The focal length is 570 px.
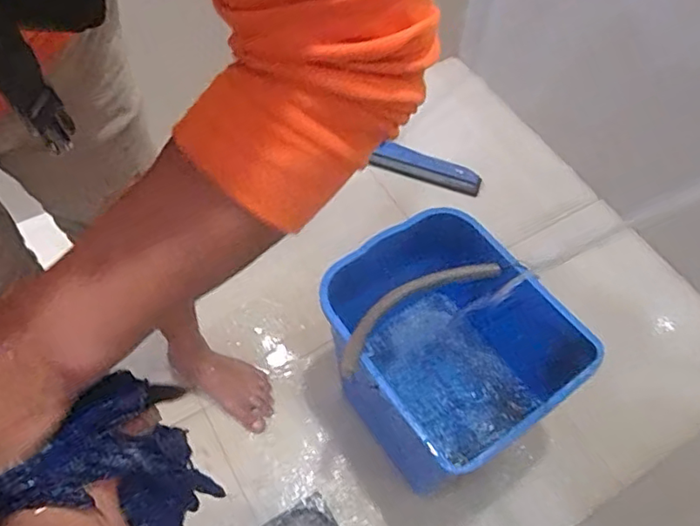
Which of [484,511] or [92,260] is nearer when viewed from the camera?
[92,260]

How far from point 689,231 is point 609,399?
393 millimetres

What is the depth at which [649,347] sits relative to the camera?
113.7 cm

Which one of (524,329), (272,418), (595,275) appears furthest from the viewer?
(595,275)

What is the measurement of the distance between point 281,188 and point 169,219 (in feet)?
0.195

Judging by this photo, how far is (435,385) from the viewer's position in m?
1.032

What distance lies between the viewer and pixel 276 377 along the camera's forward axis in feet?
3.623

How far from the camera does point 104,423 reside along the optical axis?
31.6 cm

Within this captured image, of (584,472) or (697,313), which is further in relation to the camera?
(697,313)

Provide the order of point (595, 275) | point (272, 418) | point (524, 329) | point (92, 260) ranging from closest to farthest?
point (92, 260), point (524, 329), point (272, 418), point (595, 275)

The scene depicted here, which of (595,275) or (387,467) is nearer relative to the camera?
(387,467)

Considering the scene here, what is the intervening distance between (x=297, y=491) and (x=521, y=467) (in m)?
0.404

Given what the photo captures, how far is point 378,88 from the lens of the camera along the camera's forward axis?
11.01 inches

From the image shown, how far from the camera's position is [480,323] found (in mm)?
1040

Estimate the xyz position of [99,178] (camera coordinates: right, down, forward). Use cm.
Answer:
(-28.0, -9.5, 64.0)

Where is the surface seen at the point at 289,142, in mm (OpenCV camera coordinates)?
(-30, -59, 281)

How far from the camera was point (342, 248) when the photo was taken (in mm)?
1272

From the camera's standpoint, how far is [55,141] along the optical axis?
16.61 inches

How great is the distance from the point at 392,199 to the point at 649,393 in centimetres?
66.5

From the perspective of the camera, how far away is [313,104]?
10.86 inches

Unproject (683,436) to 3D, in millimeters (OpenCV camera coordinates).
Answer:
(600, 313, 1030)

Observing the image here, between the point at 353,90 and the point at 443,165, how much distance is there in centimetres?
113.9

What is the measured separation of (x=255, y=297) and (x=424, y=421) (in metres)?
0.417
